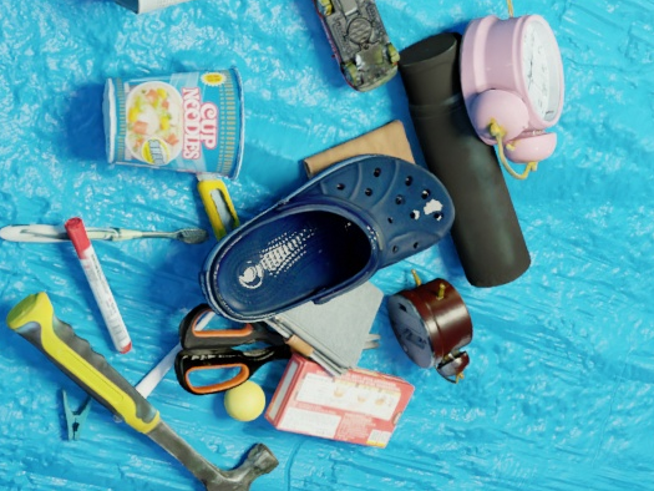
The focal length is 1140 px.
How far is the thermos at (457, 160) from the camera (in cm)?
109.4
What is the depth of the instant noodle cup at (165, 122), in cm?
96.7
